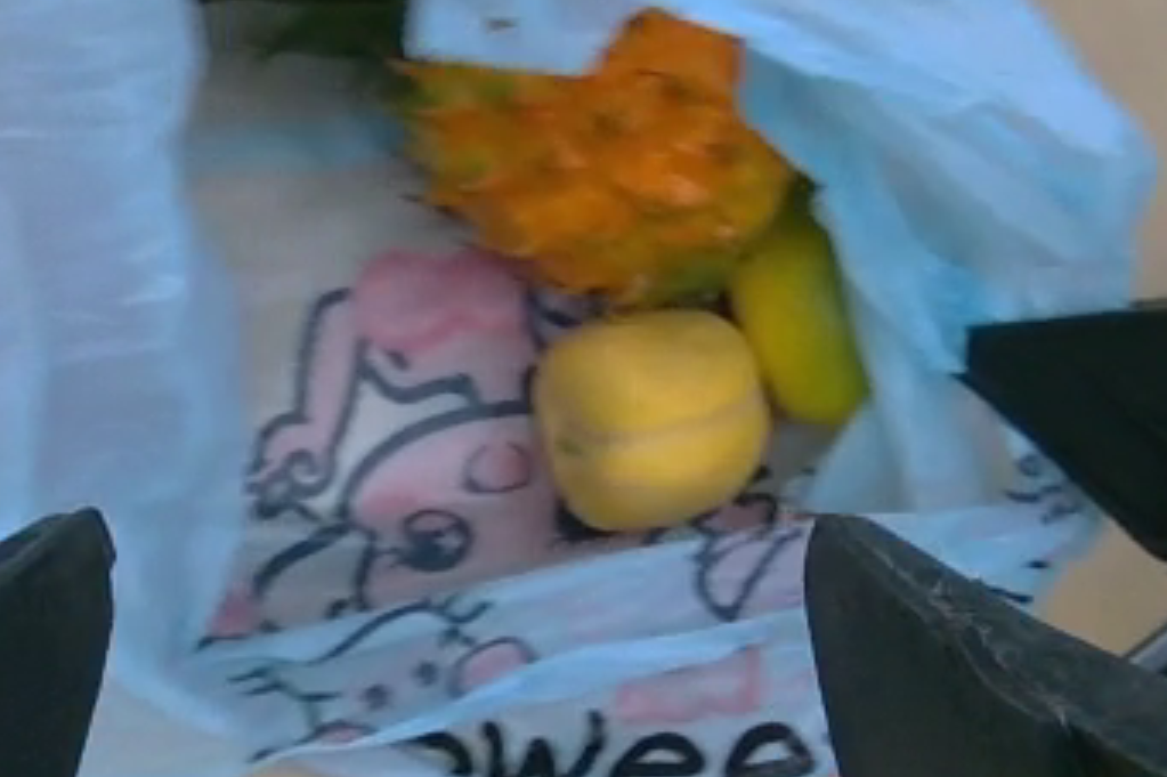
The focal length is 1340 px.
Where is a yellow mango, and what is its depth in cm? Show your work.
Location: (799, 320)
Edges: (751, 342), (842, 303)
Span in pixels = √((842 - 751)² + (342 - 303)²) = 99 px
True span ≈ 2.6 cm
Depth = focal length × true span / span in pixels = 1340 × 2.6 / 99 = 35.2 cm
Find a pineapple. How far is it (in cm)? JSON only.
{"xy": [593, 162], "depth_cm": 31.9}
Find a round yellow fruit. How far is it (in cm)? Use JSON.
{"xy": [645, 422], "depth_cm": 35.1}
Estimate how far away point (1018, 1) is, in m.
0.287
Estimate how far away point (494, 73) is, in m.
0.314
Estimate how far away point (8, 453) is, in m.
0.235
